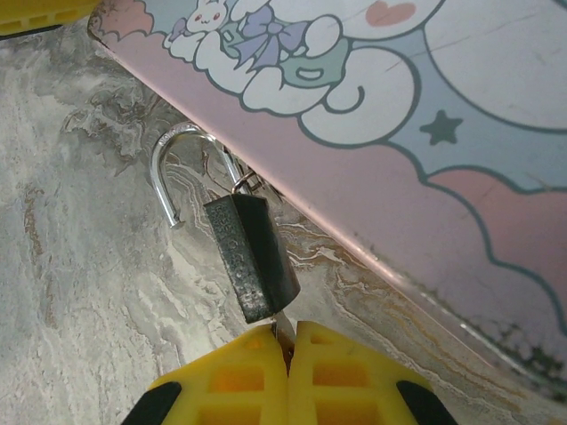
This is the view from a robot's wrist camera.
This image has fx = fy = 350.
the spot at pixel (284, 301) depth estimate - 3.1 inches
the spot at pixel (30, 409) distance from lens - 6.6 inches
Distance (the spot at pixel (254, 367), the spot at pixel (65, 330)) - 6.0 inches
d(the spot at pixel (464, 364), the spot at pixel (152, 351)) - 4.8 inches
